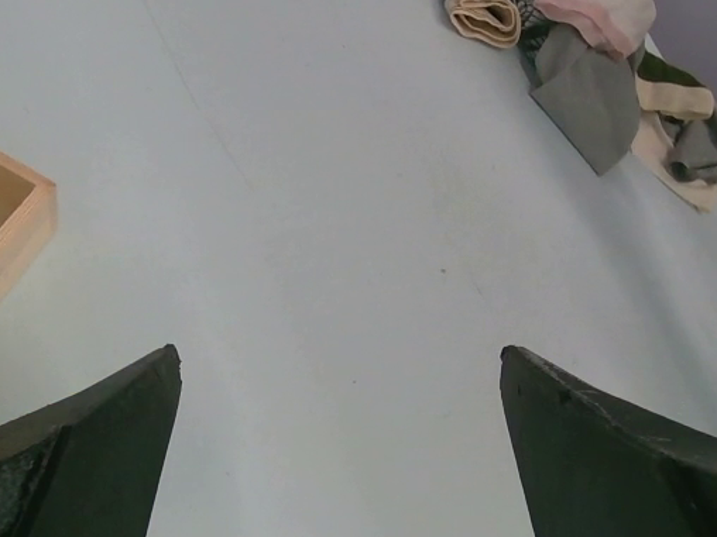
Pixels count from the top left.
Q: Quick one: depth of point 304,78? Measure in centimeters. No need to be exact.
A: Roughly 45 cm from the viewpoint.
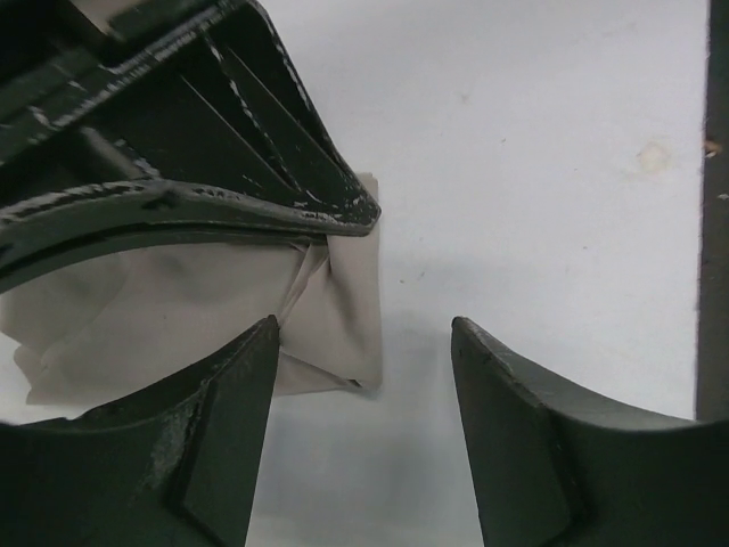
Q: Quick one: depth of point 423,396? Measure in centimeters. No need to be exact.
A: Roughly 16 cm from the viewpoint.
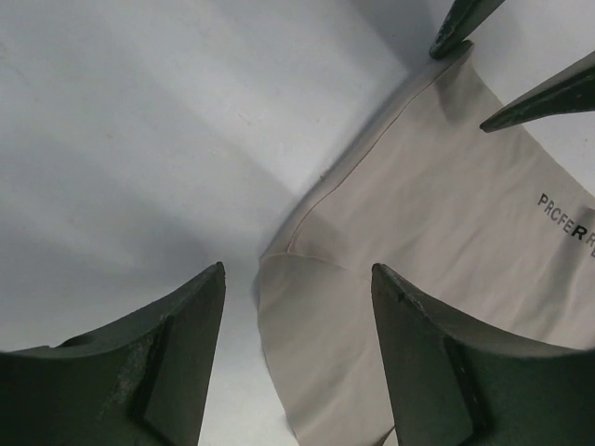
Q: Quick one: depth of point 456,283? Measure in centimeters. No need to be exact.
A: Roughly 20 cm from the viewpoint.
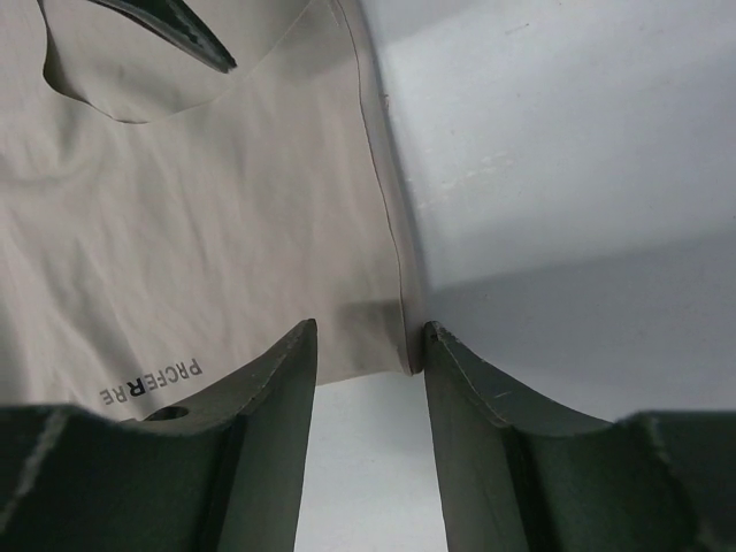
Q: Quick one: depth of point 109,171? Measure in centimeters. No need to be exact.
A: Roughly 19 cm from the viewpoint.
